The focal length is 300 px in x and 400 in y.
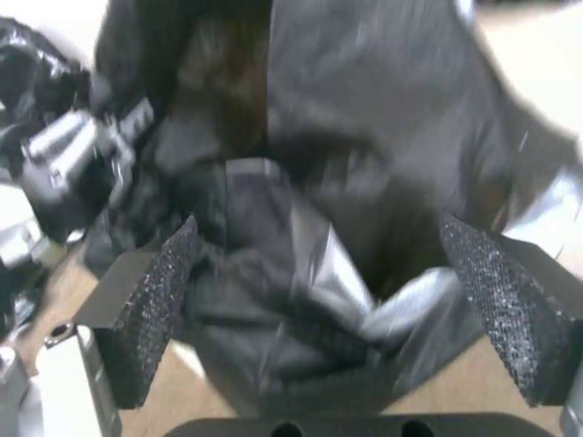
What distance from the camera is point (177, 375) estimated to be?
0.632 metres

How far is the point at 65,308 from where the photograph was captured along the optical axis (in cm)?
78.3

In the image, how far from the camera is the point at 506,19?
362mm

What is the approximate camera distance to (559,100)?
382mm

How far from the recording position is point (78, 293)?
793 mm

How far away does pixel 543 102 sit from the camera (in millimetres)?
393

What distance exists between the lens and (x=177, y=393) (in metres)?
0.613

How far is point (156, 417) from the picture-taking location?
1.963 feet

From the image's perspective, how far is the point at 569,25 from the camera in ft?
1.114
